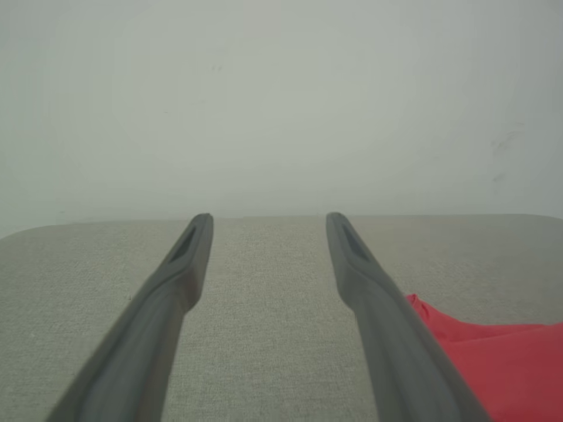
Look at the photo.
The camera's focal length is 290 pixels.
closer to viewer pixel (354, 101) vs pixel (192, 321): pixel (192, 321)
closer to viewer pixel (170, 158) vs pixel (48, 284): pixel (48, 284)
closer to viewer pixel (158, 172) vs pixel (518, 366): pixel (518, 366)
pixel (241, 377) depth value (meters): 0.239
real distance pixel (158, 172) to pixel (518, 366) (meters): 0.676
